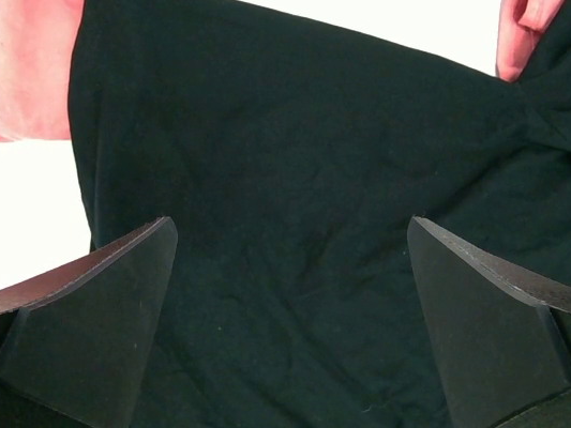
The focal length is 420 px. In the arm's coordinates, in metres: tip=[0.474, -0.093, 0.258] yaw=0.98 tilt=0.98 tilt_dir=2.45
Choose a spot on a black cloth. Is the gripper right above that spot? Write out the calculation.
Black cloth: pixel (290, 138)
Going straight down, the gripper lands at: (258, 219)
Error right in the picture ~ 0.029 m
Error up in the picture ~ 0.075 m
Picture right, in the arm's axes = (cos(yaw), sin(yaw)) = (cos(0.98), sin(0.98)) = (0.557, 0.830)
Picture up, in the arm's axes = (-sin(yaw), cos(yaw)) = (-0.830, 0.557)
Move = error right * picture right + error up * picture up = 0.029 * (0.557, 0.830) + 0.075 * (-0.830, 0.557) = (-0.046, 0.066) m
New position = tip + move = (0.474, -0.093) + (-0.046, 0.066) = (0.428, -0.027) m
Distance to move = sqrt((-0.046)**2 + 0.066**2) = 0.080 m
Lined up (within 0.02 m)? 0.080 >= 0.02, so no
